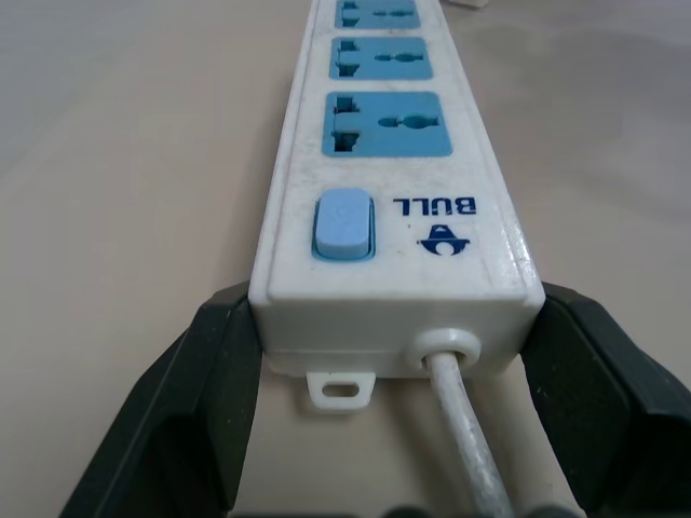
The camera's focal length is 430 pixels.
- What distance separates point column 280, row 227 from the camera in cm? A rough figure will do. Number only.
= 9
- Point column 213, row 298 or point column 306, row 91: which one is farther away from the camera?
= point column 306, row 91
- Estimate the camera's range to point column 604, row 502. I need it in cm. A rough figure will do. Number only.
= 7
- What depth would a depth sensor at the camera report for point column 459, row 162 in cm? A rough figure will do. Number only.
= 10
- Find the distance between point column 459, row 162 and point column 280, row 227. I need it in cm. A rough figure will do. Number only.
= 4
